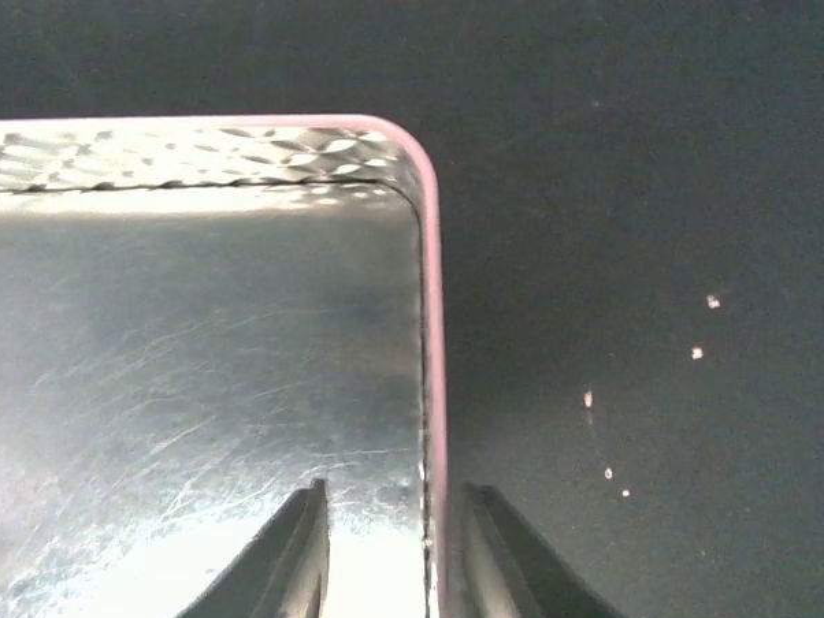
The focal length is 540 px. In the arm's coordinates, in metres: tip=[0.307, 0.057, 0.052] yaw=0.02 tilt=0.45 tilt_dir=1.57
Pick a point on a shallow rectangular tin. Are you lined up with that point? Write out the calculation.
Shallow rectangular tin: pixel (196, 301)
Where the gripper would land: (393, 460)
Offset right in the picture ≈ -0.049 m
Offset up in the picture ≈ 0.040 m
Picture right, in the arm's axes = (cos(yaw), sin(yaw)) = (cos(0.02), sin(0.02)) = (1.000, 0.020)
Picture up, in the arm's axes = (-sin(yaw), cos(yaw)) = (-0.020, 1.000)
Move = offset right · picture right + offset up · picture up = -0.049 · (1.000, 0.020) + 0.040 · (-0.020, 1.000) = (-0.050, 0.039) m
New position = tip + move = (0.307, 0.057) + (-0.050, 0.039) = (0.257, 0.096) m
Distance to move = √((-0.050)² + 0.039²) = 0.063 m
Lined up (within 0.02 m)? 0.063 ≥ 0.02, so no
